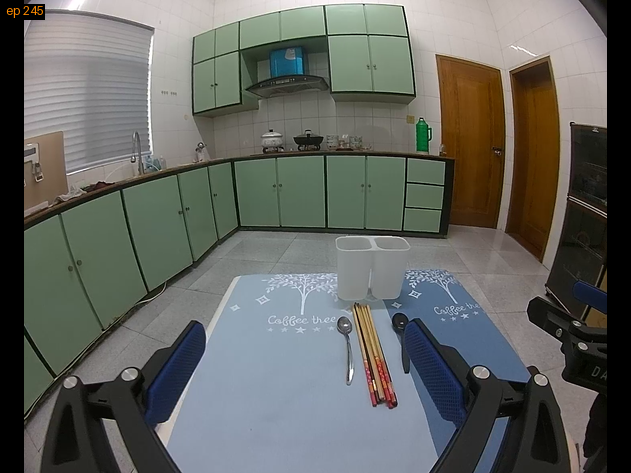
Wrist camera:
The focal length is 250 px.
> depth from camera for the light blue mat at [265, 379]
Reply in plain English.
Judging by eye, the light blue mat at [265, 379] is 32.4 cm from the camera.
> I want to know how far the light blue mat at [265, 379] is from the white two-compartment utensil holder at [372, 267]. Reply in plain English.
As the crow flies, the light blue mat at [265, 379] to the white two-compartment utensil holder at [372, 267] is 30.0 cm.
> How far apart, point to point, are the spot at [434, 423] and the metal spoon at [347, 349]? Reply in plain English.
The Euclidean distance from the spot at [434, 423] to the metal spoon at [347, 349] measures 19.6 cm.
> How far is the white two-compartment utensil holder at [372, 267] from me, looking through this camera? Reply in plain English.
The range from the camera to the white two-compartment utensil holder at [372, 267] is 49.6 cm.
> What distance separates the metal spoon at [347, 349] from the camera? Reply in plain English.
From the viewpoint of this photo, the metal spoon at [347, 349] is 38.4 cm away.
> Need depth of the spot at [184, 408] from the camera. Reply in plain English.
The scene depth at the spot at [184, 408] is 25.3 cm.
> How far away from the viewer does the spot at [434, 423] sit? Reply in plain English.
The depth of the spot at [434, 423] is 22.9 cm.
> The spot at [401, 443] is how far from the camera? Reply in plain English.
From where the picture was taken, the spot at [401, 443] is about 21.0 cm away.
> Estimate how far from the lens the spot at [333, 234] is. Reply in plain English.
The spot at [333, 234] has a depth from the camera of 238.6 cm.
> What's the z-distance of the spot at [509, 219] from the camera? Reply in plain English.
Relative to the camera, the spot at [509, 219] sits at a depth of 232.0 cm.
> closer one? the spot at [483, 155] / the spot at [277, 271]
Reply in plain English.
Of the spot at [483, 155] and the spot at [277, 271], nearest the camera position is the spot at [277, 271].
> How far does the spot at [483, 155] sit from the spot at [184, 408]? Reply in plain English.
The Euclidean distance from the spot at [184, 408] to the spot at [483, 155] measures 321.4 cm.
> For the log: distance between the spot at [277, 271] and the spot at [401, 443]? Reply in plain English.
The distance of the spot at [277, 271] from the spot at [401, 443] is about 156.8 cm.
